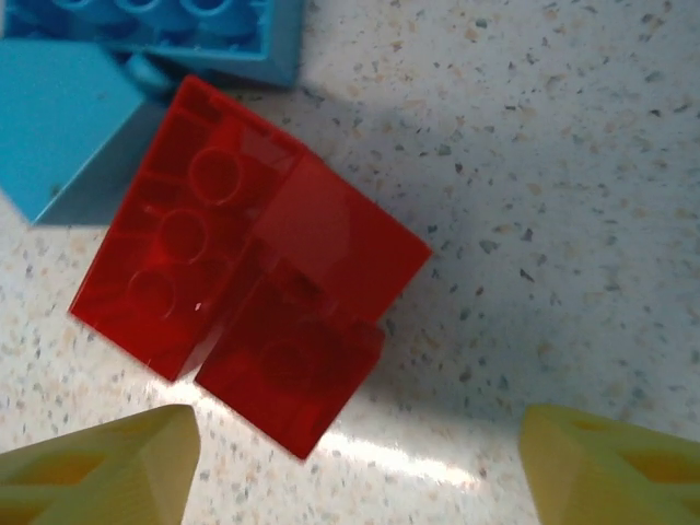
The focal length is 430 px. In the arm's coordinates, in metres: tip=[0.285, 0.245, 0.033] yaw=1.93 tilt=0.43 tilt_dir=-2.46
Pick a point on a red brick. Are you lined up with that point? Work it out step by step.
Red brick: pixel (253, 316)
Going straight down, the gripper lands at: (370, 388)
Gap right in the picture: about -0.024 m
Gap up in the picture: about 0.024 m
Picture right, in the arm's axes = (cos(yaw), sin(yaw)) = (cos(1.93), sin(1.93)) = (-0.352, 0.936)
Picture up, in the arm's axes = (-sin(yaw), cos(yaw)) = (-0.936, -0.352)
Move = gap right * picture right + gap up * picture up = -0.024 * (-0.352, 0.936) + 0.024 * (-0.936, -0.352) = (-0.014, -0.031) m
Target = tip + move = (0.285, 0.245) + (-0.014, -0.031) = (0.271, 0.214) m
Distance to move = sqrt((-0.014)^2 + (-0.031)^2) = 0.034 m
Lined up (within 0.02 m)? 0.034 >= 0.02, so no
